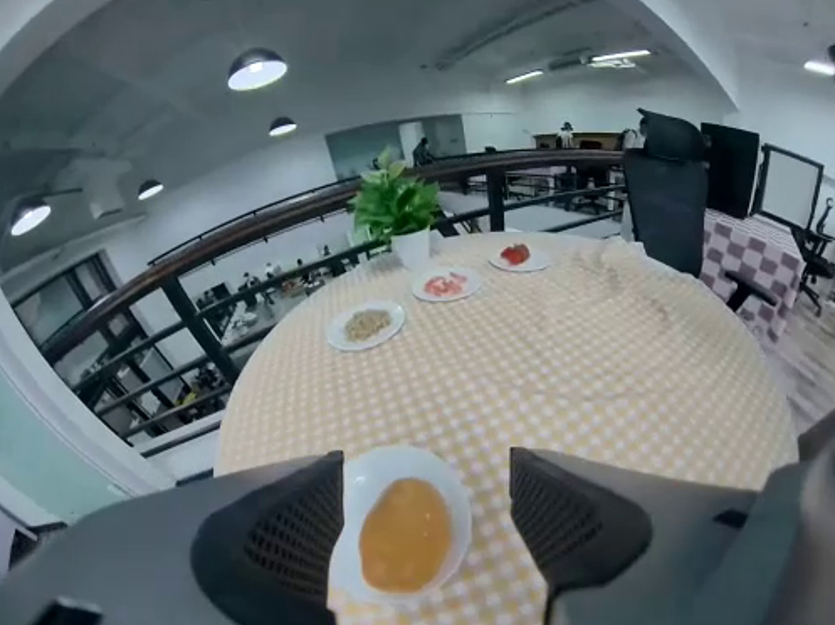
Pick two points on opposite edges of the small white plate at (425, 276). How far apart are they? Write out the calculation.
Actual size ~ 15.8 cm
Edge pixels: (412, 283), (481, 283)
Size in pixels = 481 - 412 = 69 px
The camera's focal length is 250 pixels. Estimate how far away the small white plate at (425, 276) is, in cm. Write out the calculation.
Depth = focal length * actual size / size in pixels = 250 * 15.8 / 69 = 57.2 cm
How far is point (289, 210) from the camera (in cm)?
75.8
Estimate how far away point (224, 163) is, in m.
4.104
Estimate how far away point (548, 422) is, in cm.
27.0
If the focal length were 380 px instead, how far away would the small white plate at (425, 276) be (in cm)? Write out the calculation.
Depth = focal length * actual size / size in pixels = 380 * 15.8 / 69 = 87.0 cm
